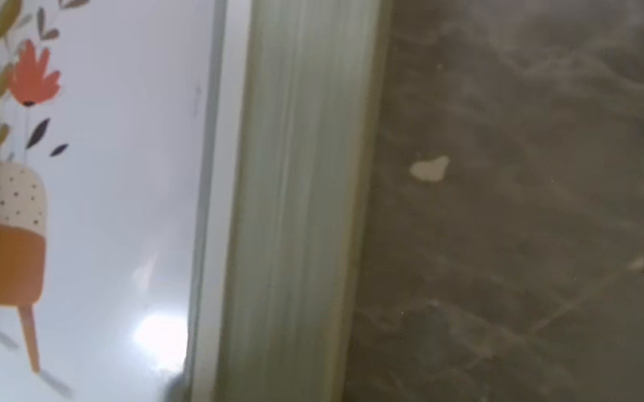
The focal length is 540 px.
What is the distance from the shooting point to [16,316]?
10.6 centimetres

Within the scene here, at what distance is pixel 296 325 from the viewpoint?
8.5 cm

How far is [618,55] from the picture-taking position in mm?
87

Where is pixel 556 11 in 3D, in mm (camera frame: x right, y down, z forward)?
(34, -27, 86)

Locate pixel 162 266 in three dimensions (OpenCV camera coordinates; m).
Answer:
(-0.030, 0.011, 0.098)

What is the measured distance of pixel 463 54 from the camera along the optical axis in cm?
8.9

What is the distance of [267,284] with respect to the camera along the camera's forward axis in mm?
83

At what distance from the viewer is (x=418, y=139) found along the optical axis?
0.305 ft

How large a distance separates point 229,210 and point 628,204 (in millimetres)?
60

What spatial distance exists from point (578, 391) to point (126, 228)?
0.262 feet

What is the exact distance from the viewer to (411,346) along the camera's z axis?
0.10 meters

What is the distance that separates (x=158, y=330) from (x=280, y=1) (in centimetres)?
6.2

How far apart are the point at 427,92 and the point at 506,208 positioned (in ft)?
0.07

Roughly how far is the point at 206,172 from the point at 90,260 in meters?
0.03

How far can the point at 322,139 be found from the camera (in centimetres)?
7.9

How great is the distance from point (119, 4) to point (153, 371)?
65 mm

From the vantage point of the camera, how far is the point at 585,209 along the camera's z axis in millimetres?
92

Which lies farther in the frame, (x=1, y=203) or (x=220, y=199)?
(x=1, y=203)

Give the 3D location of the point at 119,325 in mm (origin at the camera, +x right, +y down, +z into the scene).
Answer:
(-40, 23, 102)
